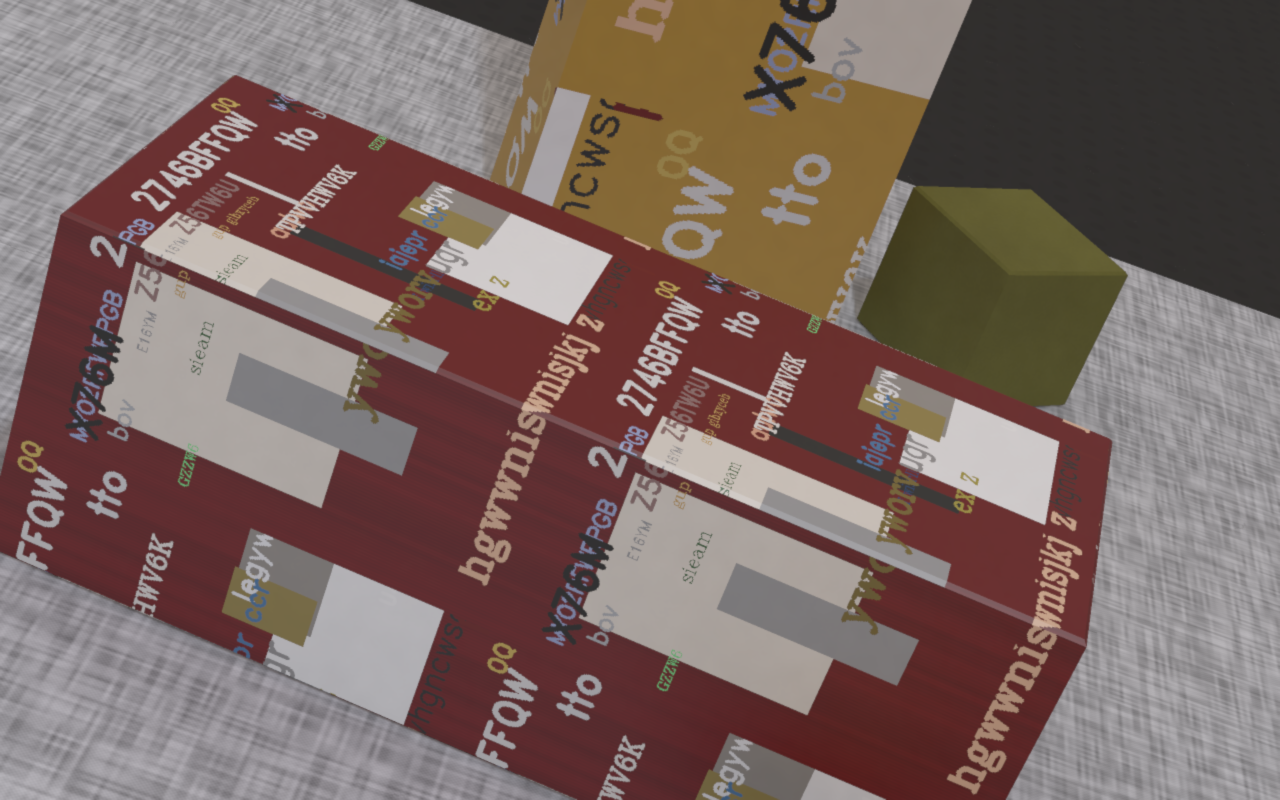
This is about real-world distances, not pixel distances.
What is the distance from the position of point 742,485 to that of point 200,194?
0.111 meters

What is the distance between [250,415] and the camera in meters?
0.409

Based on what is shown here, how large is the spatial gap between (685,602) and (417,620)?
50 millimetres

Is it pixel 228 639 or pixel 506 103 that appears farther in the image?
pixel 506 103

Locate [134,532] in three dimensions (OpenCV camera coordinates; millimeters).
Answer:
(-91, 24, 426)

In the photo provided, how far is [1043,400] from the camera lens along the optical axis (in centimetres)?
62.5

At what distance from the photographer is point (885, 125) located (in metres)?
0.584

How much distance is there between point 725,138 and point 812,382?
0.157 m

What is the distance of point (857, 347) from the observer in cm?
45.5

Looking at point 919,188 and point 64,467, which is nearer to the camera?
point 64,467

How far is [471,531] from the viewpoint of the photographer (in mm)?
409

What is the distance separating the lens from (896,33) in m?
0.571

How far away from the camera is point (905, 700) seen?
0.403 meters

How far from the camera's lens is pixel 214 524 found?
421mm

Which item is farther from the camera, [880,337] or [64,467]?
[880,337]

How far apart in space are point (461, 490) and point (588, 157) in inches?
7.43

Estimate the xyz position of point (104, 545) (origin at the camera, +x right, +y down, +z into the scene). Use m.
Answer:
(-0.097, 0.026, 0.429)

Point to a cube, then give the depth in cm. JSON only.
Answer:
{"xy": [993, 291], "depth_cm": 59.1}
